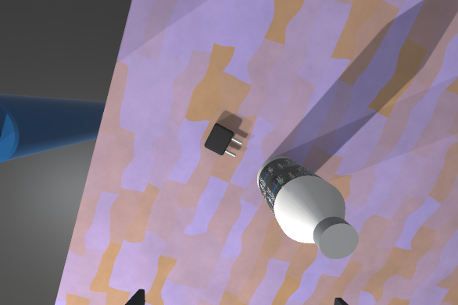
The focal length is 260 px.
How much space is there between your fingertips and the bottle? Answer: About 11.1 cm
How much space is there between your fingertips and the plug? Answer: About 23.5 cm
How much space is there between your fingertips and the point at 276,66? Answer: About 29.6 cm
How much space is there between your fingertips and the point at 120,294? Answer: About 34.8 cm
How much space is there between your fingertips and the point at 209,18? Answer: About 32.1 cm
